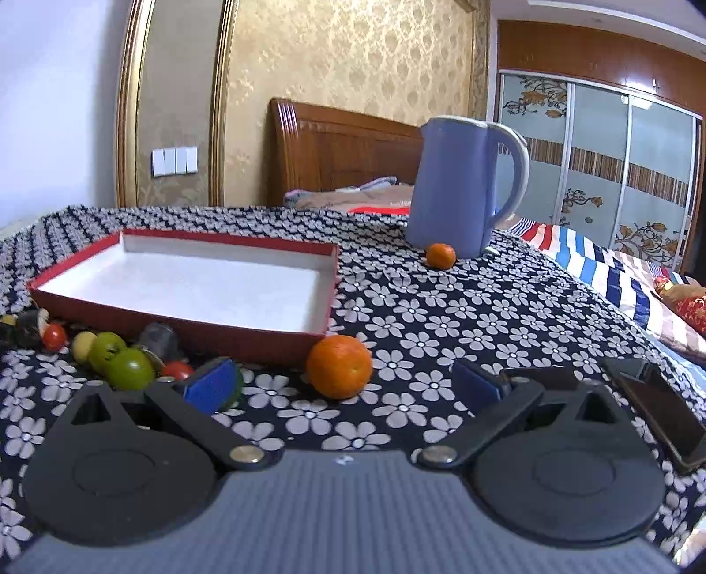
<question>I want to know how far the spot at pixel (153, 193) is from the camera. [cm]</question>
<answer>Roughly 99.2 centimeters.</answer>
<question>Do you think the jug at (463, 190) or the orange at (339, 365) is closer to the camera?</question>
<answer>The orange.</answer>
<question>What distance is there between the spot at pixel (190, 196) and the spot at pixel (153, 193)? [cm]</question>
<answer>Roughly 15.1 centimeters.</answer>
